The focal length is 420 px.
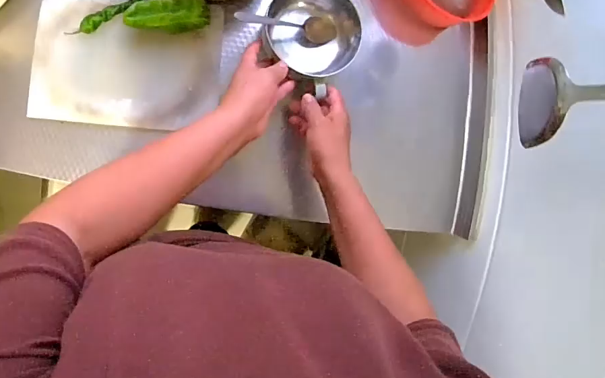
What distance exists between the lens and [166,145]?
0.382 metres

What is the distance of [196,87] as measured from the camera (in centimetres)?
58.2

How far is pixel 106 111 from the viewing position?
546 mm

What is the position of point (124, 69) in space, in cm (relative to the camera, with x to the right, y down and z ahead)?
(-25.2, -17.0, 53.7)

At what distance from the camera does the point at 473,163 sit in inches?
26.87

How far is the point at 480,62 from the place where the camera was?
26.03 inches

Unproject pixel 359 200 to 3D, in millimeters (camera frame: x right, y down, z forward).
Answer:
(68, 14, 491)

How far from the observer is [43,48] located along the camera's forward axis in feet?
1.671

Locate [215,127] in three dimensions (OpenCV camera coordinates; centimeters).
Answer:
(-8.9, -6.3, 41.5)

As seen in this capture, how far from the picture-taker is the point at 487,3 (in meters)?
0.586

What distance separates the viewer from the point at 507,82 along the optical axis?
622 mm

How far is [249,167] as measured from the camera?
2.533ft
